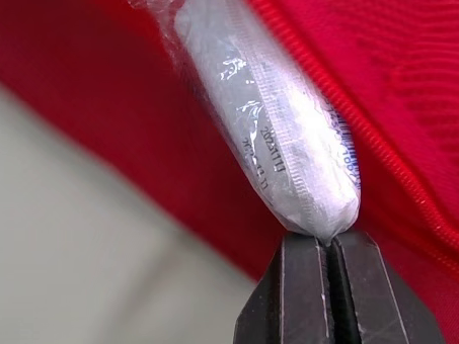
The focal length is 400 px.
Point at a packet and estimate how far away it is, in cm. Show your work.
Position in the image: (264, 122)
Edge pixels: (217, 122), (298, 68)
Span in pixels = √((298 - 217)² + (122 - 68)²) = 97 px
Physical span ≈ 2.1 cm
Distance from the camera = focal length × physical span / span in pixels = 400 × 2.1 / 97 = 8.7 cm
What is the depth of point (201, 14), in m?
0.084
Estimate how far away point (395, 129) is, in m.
0.089
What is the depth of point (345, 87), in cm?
8.7
